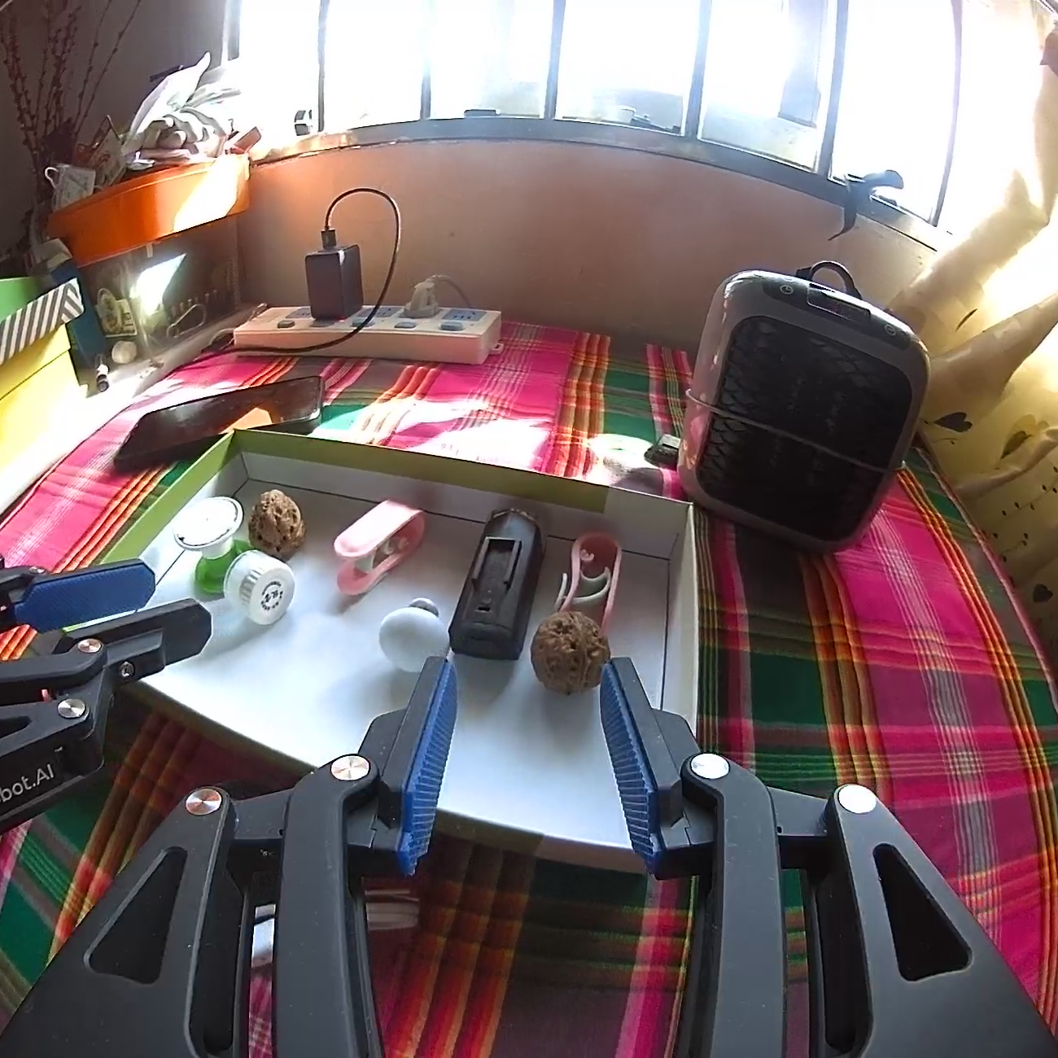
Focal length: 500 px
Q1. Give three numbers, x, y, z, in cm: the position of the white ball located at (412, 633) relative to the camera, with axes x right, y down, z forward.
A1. (-3.9, 3.0, 17.0)

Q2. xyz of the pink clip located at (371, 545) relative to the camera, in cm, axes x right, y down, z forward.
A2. (-6.0, 0.0, 19.3)

